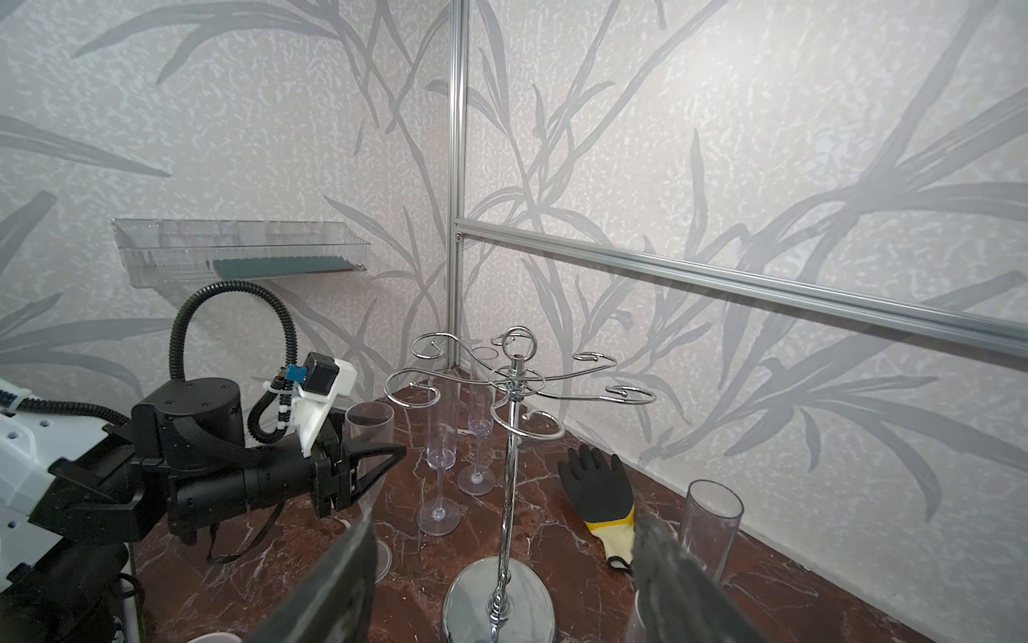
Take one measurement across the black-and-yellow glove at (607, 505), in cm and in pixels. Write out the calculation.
True size ≈ 9.9 cm
Edge pixels: (583, 519), (632, 493)
Size in pixels = √((632 - 583)² + (519 - 493)²) = 55 px
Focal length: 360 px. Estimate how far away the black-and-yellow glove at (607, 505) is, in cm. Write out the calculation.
Depth = focal length × true size / size in pixels = 360 × 9.9 / 55 = 64.8 cm
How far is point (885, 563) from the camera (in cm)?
52.7
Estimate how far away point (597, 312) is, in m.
0.77
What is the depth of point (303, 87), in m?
0.67
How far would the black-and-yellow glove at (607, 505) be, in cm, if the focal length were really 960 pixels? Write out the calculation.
Depth = focal length × true size / size in pixels = 960 × 9.9 / 55 = 172.8 cm
